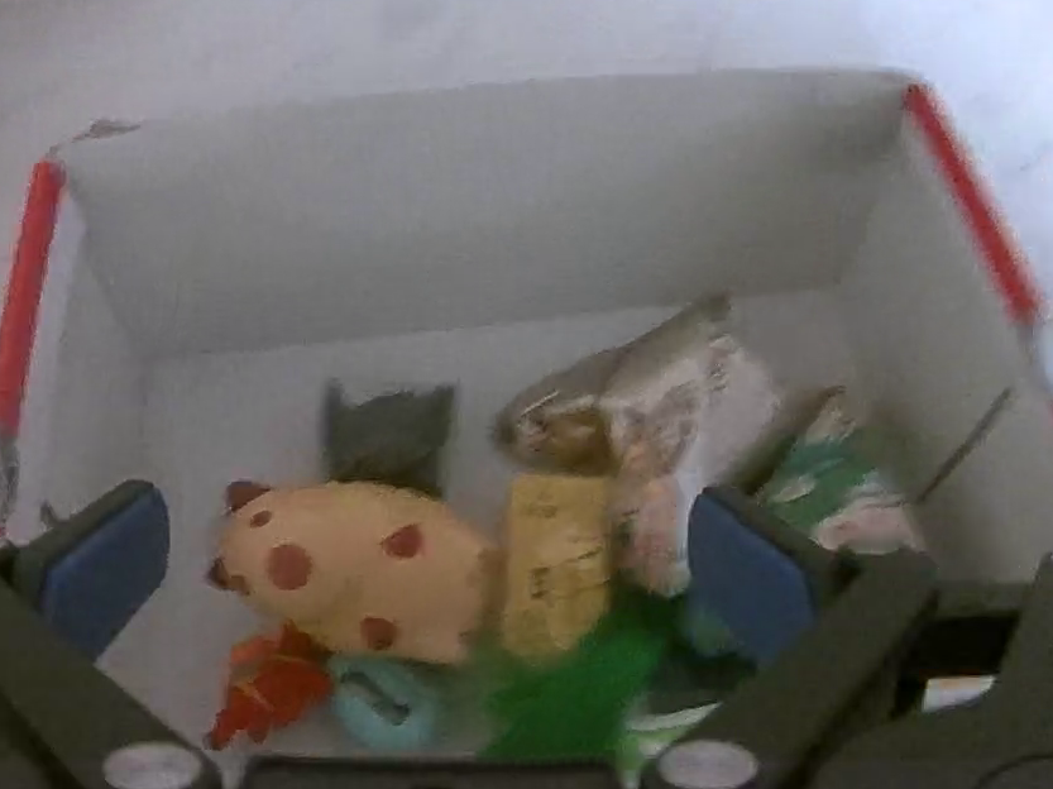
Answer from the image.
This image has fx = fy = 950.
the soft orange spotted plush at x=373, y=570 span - 75 mm
